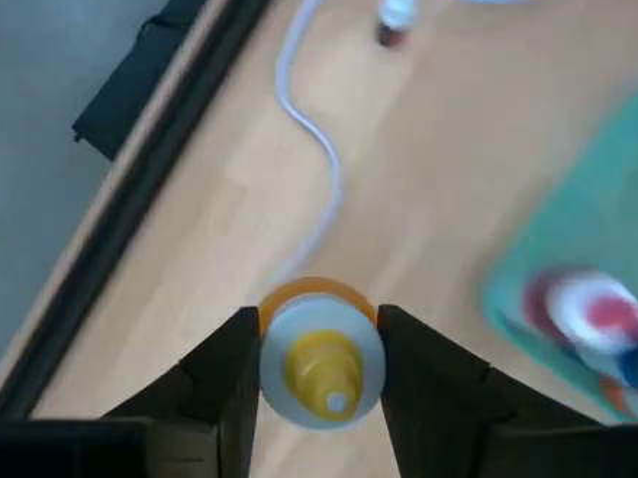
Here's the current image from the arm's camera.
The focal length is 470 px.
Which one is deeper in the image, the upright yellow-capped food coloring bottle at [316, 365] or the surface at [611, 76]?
the surface at [611, 76]
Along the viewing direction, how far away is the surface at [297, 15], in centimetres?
around 29.5 centimetres
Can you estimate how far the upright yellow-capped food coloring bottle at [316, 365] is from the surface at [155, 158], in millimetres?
around 234 millimetres
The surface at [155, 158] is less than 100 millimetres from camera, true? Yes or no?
no
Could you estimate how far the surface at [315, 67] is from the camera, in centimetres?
around 29.6 centimetres
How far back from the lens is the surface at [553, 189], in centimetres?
around 29.0 centimetres
